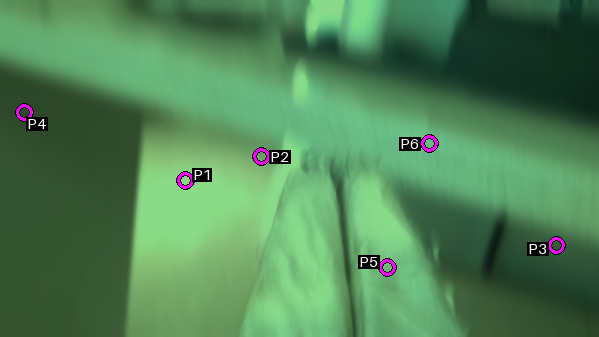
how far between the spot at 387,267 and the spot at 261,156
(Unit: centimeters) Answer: Around 283.6cm
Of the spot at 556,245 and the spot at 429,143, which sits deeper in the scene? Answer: The spot at 556,245
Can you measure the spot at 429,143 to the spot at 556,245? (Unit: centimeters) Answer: Around 195.5cm
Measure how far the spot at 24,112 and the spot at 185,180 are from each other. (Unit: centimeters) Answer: Around 156.8cm
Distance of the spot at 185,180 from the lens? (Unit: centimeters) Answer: Around 247.9cm
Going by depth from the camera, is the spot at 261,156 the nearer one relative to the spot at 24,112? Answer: Nope
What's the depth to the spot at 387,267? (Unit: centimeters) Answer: Around 10.0cm
